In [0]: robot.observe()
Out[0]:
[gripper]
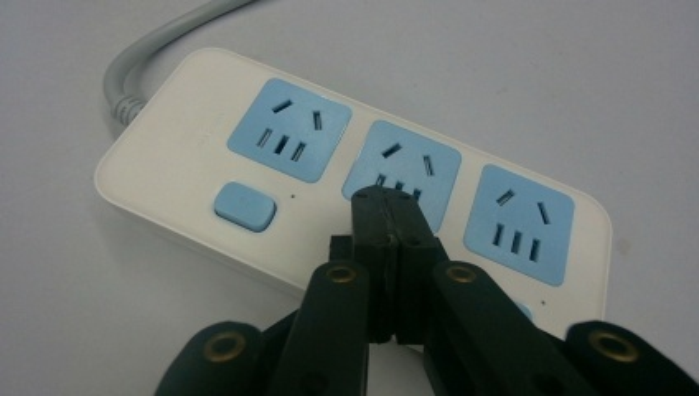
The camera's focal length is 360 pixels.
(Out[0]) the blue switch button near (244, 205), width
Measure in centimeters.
Approximately 1.2 cm.
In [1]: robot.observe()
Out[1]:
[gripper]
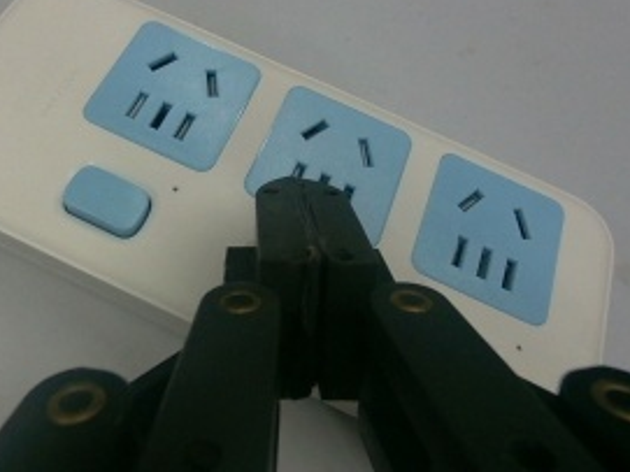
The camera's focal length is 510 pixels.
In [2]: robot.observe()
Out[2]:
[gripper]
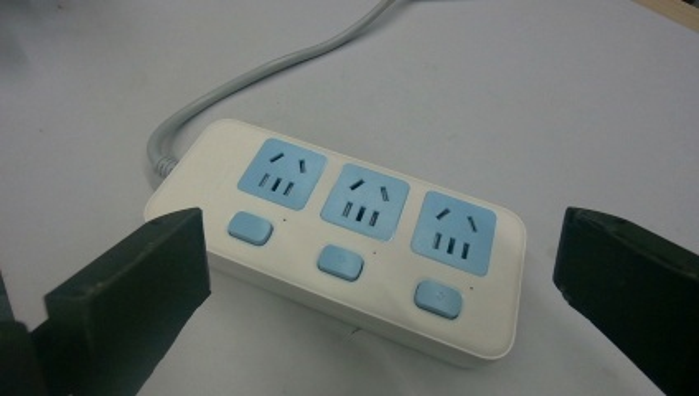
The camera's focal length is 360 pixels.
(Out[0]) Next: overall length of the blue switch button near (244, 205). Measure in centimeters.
Approximately 1.9 cm.
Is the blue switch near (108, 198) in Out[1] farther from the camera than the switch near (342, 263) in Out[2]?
No.
